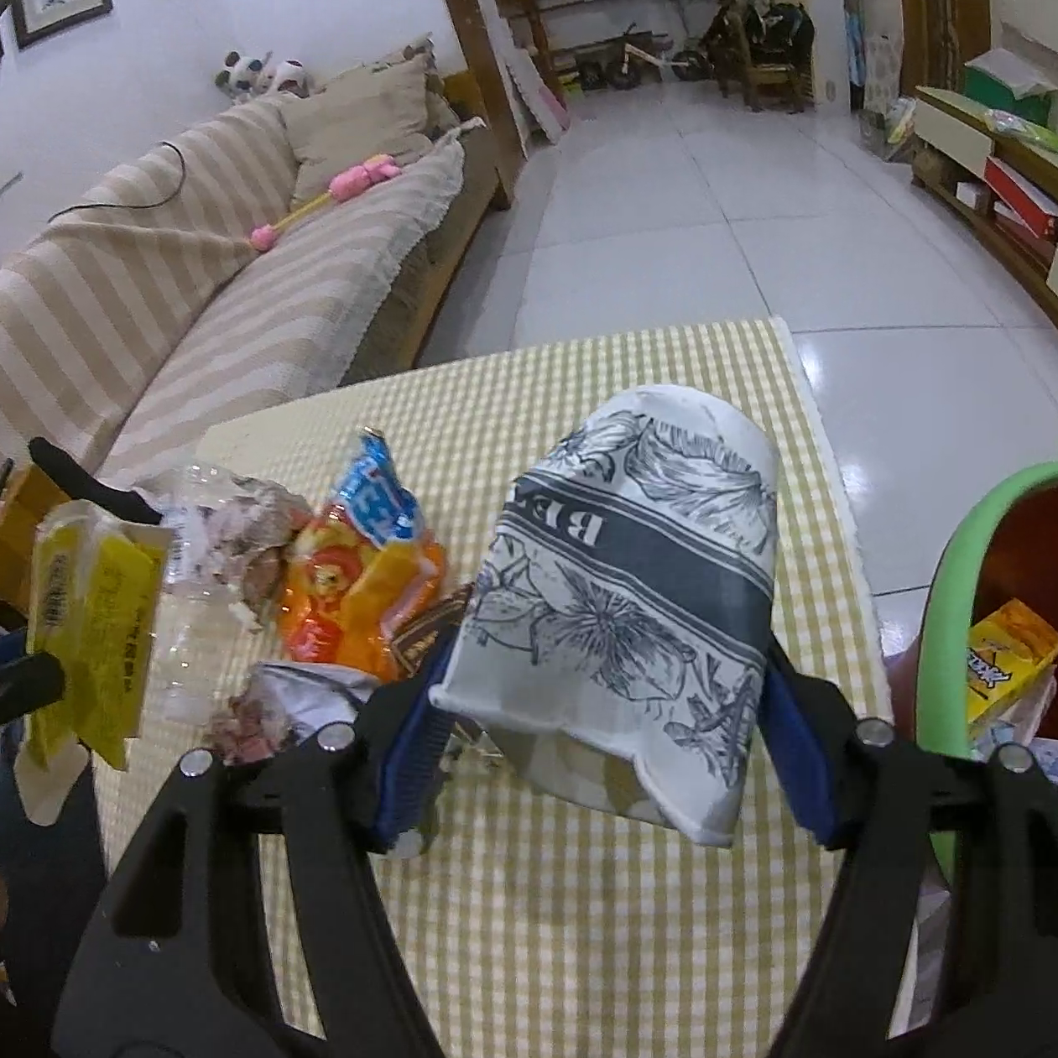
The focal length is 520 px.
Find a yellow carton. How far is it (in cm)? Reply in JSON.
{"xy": [1013, 655], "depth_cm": 23.4}
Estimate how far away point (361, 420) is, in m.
0.342
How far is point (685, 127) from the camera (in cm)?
200.6
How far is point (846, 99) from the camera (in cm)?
194.0
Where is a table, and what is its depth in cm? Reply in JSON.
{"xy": [576, 899], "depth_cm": 15.4}
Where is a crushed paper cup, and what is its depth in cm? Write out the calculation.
Position in the image: (635, 596)
Endpoints: (488, 547), (770, 641)
Size in pixels = √((770 − 488)² + (641 − 547)²) = 297 px
Actual size ≈ 5.3 cm
Depth = focal length × actual size / size in pixels = 520 × 5.3 / 297 = 9.3 cm
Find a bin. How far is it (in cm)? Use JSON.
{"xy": [945, 647], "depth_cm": 15.2}
